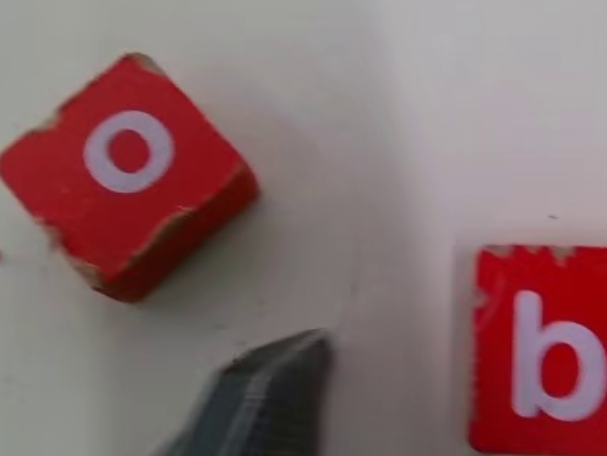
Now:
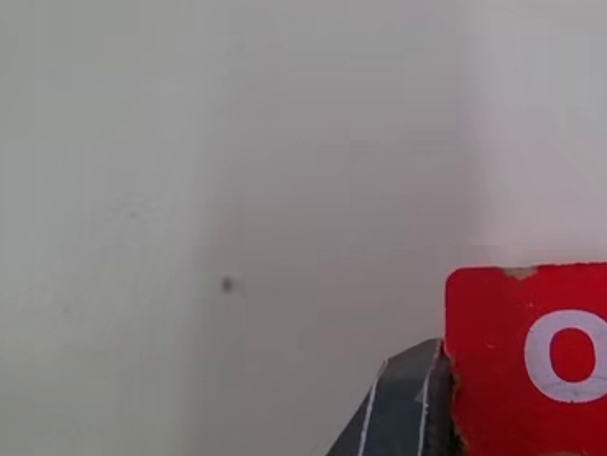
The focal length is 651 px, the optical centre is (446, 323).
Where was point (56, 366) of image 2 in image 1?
out of view
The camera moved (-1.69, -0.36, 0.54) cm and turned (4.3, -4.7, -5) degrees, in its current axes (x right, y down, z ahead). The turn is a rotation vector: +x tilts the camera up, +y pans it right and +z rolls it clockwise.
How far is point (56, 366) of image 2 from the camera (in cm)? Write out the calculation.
Same point in image 1: out of view, so can't triangulate
Depth ≈ 10.5 cm
